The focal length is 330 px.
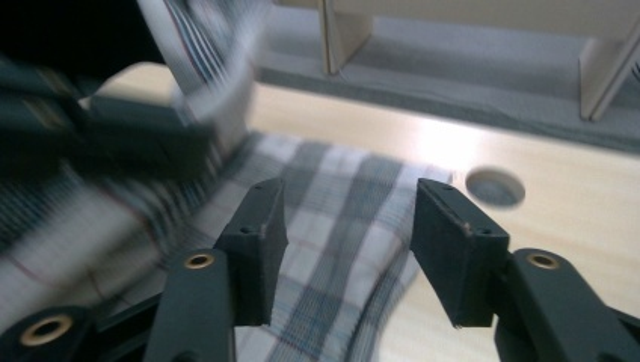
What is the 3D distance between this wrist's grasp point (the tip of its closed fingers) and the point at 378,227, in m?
0.160

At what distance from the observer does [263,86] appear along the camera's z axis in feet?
1.453

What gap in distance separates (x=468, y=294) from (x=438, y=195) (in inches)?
1.08

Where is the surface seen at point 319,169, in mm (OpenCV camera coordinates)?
(-1, -11, 306)

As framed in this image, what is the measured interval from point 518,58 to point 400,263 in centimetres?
198.2

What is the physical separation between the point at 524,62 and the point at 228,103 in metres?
2.062

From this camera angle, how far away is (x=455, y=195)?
0.091 metres

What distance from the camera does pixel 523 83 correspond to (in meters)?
1.603

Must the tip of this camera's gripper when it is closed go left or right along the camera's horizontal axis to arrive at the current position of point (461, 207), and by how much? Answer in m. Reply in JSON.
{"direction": "right", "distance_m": 0.027}

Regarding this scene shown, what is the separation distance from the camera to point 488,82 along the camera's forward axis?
1.643 m

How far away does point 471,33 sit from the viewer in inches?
79.01

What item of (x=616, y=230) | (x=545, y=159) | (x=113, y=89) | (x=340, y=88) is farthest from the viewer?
(x=340, y=88)

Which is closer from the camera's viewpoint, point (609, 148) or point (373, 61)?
point (609, 148)

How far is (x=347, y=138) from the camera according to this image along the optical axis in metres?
0.356

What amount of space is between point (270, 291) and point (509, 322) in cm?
5.2

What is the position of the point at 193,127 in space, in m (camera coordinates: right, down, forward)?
(-0.042, -0.018, 0.108)

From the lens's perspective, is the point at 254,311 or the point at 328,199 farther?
the point at 328,199

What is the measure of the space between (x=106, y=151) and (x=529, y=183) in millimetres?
317

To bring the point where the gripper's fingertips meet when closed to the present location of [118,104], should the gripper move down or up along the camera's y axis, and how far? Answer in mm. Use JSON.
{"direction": "up", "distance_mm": 30}

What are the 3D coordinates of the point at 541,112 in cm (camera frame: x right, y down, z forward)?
(97.7, -30.6, 143.9)

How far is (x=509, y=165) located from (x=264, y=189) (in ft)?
0.945

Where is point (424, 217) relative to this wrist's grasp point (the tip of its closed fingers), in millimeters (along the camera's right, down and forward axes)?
(21, 4, -18)

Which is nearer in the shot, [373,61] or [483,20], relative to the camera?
[483,20]

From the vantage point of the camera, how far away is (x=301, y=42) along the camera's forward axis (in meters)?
2.112

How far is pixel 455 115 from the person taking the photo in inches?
58.08

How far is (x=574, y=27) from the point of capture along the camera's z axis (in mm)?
1186

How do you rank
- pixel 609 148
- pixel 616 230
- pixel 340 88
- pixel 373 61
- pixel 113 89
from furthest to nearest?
1. pixel 373 61
2. pixel 340 88
3. pixel 609 148
4. pixel 113 89
5. pixel 616 230
